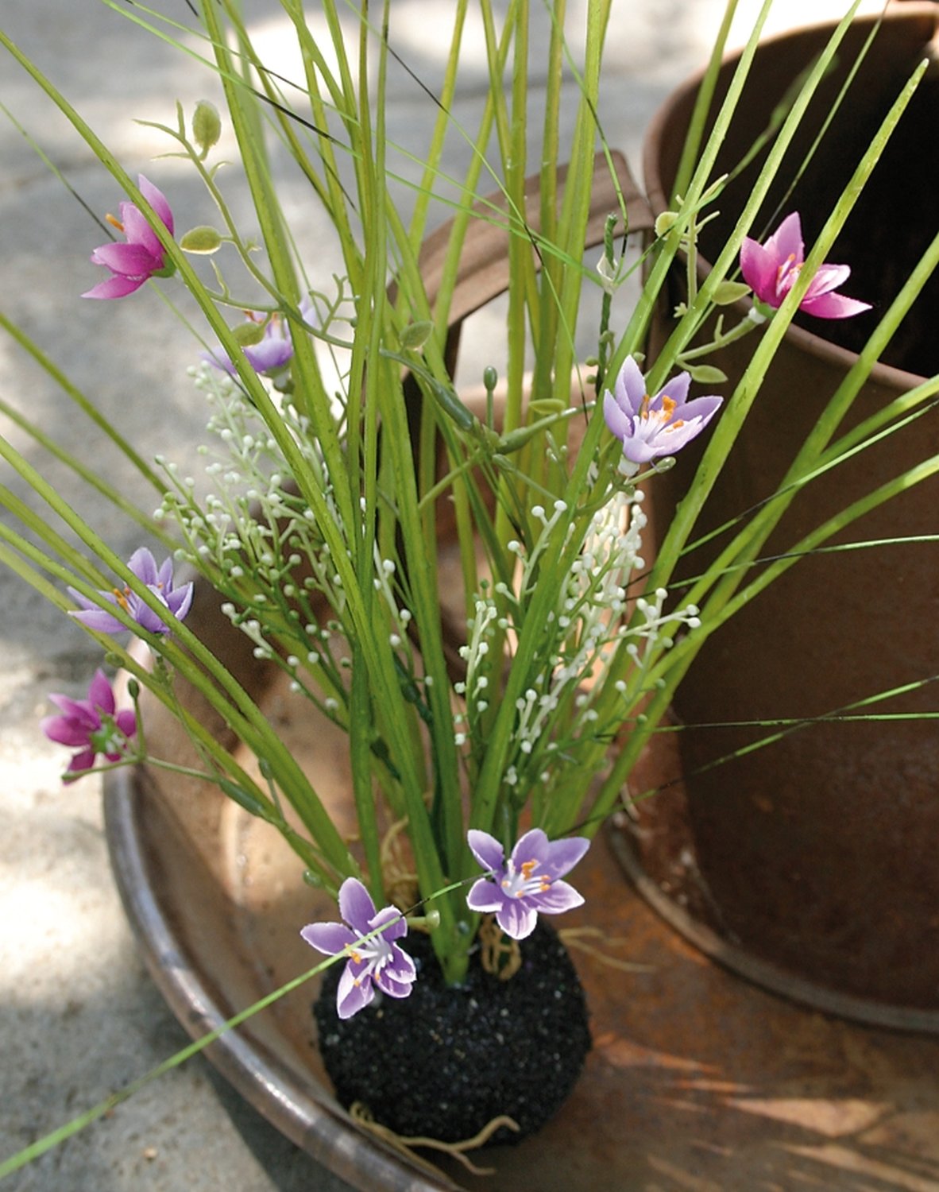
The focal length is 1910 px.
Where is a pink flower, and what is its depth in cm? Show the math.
Location: (786, 271)
Edges: (743, 242), (859, 314)
Size in pixels = sqrt((859 - 743)^2 + (314 - 242)^2) = 137 px
Real size ≈ 3.7 cm
Depth = focal length * real size / size in pixels = 1910 * 3.7 / 137 = 51.6 cm
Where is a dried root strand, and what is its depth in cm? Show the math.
Location: (433, 1143)
Edges: (353, 1120), (516, 1130)
Size in pixels = sqrt((516 - 353)^2 + (1130 - 1120)^2) = 163 px
Real size ≈ 5.6 cm
Depth = focal length * real size / size in pixels = 1910 * 5.6 / 163 = 65.6 cm
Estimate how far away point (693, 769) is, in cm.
74.4
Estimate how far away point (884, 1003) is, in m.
0.75
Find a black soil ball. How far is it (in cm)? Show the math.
Location: (461, 1044)
Edges: (328, 1068), (585, 1023)
Size in pixels = sqrt((585 - 328)^2 + (1068 - 1023)^2) = 261 px
Real size ≈ 9.0 cm
Depth = focal length * real size / size in pixels = 1910 * 9.0 / 261 = 65.9 cm
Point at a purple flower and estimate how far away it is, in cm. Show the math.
Location: (362, 950)
Edges: (345, 879), (373, 996)
Size in pixels = sqrt((373 - 345)^2 + (996 - 879)^2) = 120 px
Real size ≈ 3.4 cm
Depth = focal length * real size / size in pixels = 1910 * 3.4 / 120 = 54.1 cm
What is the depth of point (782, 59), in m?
0.68
